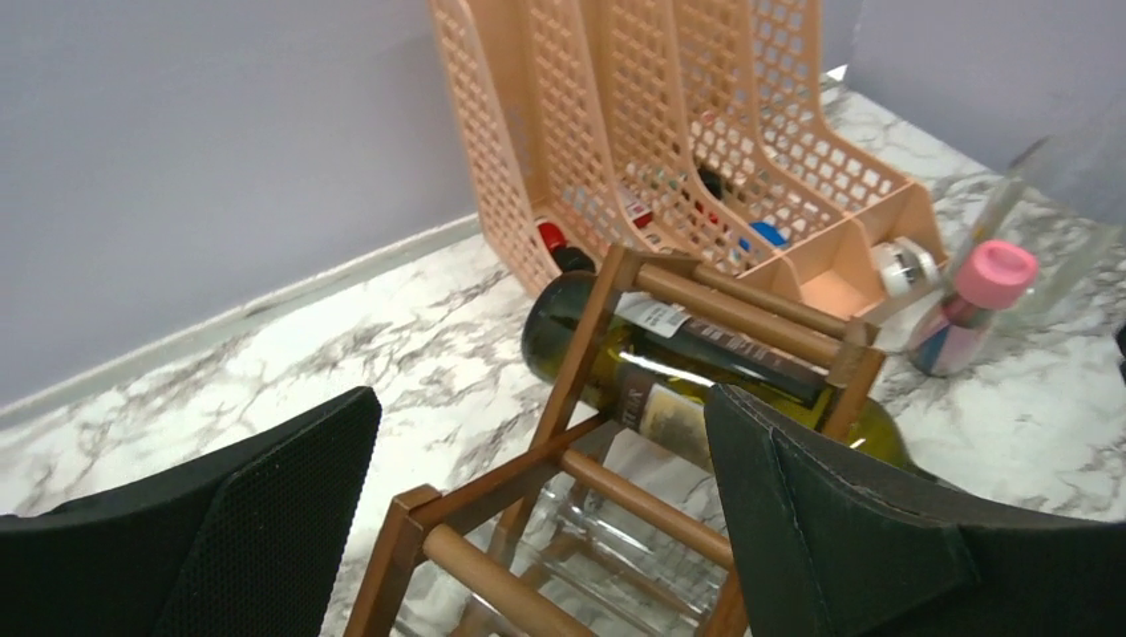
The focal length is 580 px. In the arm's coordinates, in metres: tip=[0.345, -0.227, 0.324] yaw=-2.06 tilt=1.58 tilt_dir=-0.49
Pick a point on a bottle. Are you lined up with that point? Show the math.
Bottle: pixel (995, 278)
Where the gripper would land if lowered straight down: below the image
Offset right in the image ≈ 0.298 m
Offset up in the image ≈ 0.200 m
Image right, in the arm's axes = (cos(yaw), sin(yaw)) = (cos(-2.06), sin(-2.06)) = (-0.470, -0.883)
Image up, in the arm's axes = (-sin(yaw), cos(yaw)) = (0.883, -0.470)
Move = offset right × image right + offset up × image up = 0.298 × (-0.470, -0.883) + 0.200 × (0.883, -0.470) = (0.037, -0.357) m
New position = tip + move = (0.345, -0.227) + (0.037, -0.357) = (0.382, -0.584) m
Distance to move = √(0.037² + (-0.357)²) = 0.359 m
Lined up (within 0.02 m)? 0.359 ≥ 0.02, so no
